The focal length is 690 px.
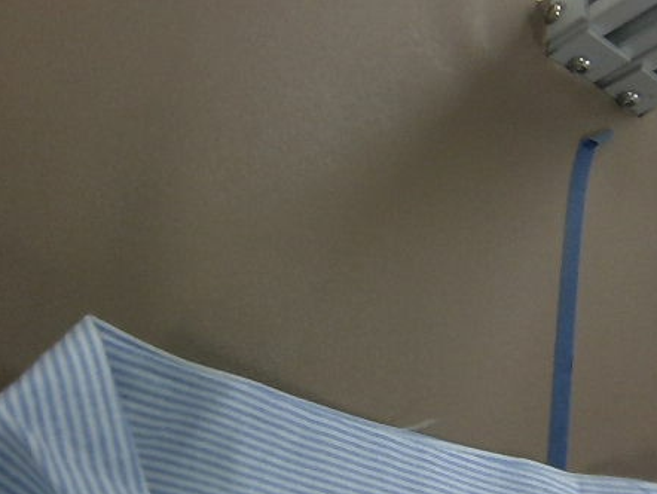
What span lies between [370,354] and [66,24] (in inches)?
5.59

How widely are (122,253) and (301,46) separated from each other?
4.13 inches

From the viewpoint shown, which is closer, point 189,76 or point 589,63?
point 189,76

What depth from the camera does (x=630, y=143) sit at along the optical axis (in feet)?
1.109

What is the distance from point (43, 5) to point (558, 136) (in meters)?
0.216

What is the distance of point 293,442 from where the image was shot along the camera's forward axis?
20.7 centimetres

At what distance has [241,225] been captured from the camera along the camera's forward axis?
220 millimetres

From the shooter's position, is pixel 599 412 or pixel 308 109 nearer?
pixel 308 109

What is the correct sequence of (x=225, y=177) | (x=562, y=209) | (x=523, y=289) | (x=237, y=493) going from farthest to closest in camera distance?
(x=562, y=209) > (x=523, y=289) > (x=225, y=177) > (x=237, y=493)

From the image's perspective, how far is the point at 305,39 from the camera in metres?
0.254

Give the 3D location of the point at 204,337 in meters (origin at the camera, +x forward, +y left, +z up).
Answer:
(0.203, 0.037, -0.027)

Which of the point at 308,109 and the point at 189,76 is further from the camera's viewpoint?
the point at 308,109

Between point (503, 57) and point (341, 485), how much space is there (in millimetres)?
196

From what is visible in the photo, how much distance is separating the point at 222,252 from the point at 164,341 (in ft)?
0.112

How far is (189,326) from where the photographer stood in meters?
0.201

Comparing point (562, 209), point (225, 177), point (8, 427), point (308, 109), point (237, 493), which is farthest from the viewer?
point (562, 209)

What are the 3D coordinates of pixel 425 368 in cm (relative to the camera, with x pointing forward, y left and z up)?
(24.2, -3.4, -4.2)

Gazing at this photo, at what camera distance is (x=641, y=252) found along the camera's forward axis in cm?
32.3

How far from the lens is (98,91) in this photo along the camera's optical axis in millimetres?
207

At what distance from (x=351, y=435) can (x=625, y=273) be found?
0.530 feet

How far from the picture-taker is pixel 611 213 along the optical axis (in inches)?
12.53

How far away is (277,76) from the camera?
24.3 centimetres

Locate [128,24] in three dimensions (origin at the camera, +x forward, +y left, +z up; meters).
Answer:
(0.218, 0.064, 0.071)
